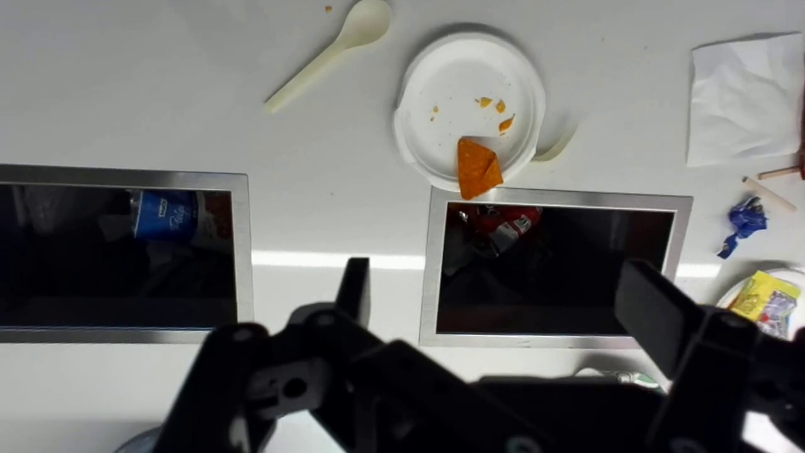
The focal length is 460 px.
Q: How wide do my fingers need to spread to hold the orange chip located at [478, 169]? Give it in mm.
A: About 41 mm
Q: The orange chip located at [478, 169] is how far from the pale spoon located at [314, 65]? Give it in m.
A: About 0.184 m
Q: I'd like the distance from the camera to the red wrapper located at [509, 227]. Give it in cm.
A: About 73.6 cm
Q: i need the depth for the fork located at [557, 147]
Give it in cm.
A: About 46.7 cm
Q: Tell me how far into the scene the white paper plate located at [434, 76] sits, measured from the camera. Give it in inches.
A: About 17.4 in
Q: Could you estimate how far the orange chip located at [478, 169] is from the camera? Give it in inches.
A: About 18.0 in
